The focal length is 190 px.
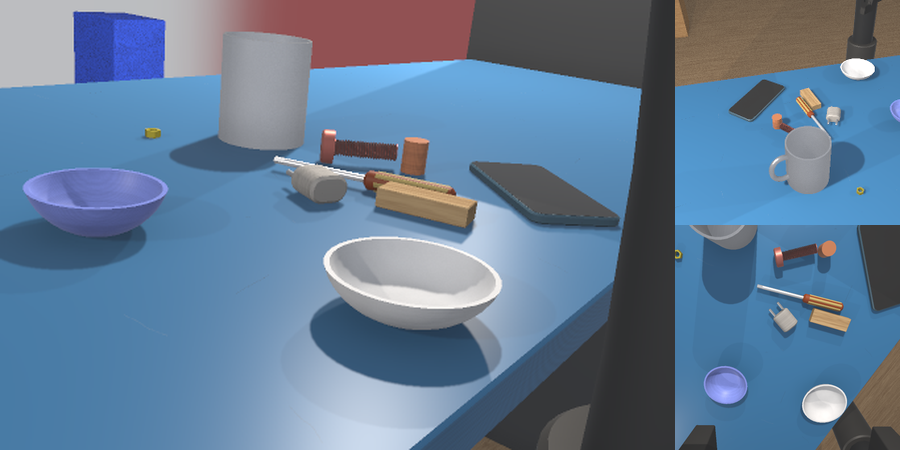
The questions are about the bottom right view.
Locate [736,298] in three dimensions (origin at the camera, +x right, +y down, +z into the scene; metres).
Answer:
(-0.093, -0.071, 0.349)

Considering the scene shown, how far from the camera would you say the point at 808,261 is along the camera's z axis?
1.117 ft

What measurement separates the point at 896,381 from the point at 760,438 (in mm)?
1433

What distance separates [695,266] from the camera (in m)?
0.327

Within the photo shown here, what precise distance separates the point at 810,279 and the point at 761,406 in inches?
11.16

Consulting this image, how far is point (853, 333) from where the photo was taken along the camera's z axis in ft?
1.277

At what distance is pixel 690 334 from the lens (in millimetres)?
362

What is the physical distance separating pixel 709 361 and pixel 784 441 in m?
0.259

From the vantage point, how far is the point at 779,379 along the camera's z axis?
408mm

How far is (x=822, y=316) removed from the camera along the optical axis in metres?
0.357

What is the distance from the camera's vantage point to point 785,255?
315 millimetres

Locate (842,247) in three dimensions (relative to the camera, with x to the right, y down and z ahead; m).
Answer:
(0.093, -0.153, 0.338)

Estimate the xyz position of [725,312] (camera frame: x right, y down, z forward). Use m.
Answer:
(-0.116, -0.047, 0.355)

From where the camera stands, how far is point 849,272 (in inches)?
13.87

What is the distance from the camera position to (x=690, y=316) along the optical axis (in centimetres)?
35.2

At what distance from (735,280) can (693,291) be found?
78 millimetres
